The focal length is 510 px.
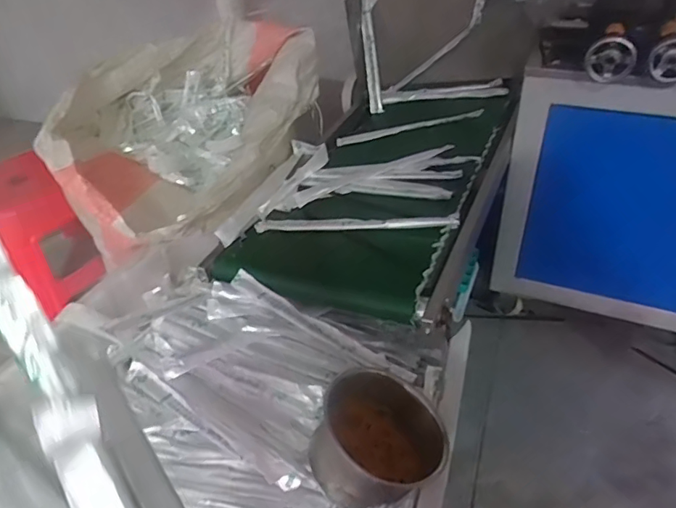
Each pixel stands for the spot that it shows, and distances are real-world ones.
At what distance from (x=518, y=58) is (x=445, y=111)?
173 millimetres

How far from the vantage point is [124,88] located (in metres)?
0.853

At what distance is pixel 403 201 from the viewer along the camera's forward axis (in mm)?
798

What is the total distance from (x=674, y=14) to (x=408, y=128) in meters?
0.442

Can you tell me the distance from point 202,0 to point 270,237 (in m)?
0.814

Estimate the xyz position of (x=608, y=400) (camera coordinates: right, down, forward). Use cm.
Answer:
(54.3, 29.4, 103.1)

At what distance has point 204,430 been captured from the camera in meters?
0.575

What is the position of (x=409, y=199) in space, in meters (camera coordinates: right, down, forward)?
(0.111, -0.084, 0.797)

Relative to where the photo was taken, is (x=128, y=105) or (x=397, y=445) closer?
(x=397, y=445)

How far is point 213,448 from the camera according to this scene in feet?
1.865

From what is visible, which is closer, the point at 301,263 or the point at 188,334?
the point at 188,334

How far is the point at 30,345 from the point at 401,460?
417 mm

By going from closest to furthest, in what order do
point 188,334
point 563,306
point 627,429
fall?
point 188,334, point 627,429, point 563,306

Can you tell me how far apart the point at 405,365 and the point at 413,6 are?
668 millimetres

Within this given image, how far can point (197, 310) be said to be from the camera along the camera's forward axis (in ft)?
2.289

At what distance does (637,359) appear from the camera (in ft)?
3.632

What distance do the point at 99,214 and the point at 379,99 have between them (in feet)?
2.087

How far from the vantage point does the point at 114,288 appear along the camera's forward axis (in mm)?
758

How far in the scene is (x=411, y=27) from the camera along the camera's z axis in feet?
3.228

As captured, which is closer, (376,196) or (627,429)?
(376,196)

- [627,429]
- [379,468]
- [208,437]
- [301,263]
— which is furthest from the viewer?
[627,429]

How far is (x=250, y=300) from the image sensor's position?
69.9 centimetres

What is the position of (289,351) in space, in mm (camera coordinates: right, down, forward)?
(-61, 122, 645)
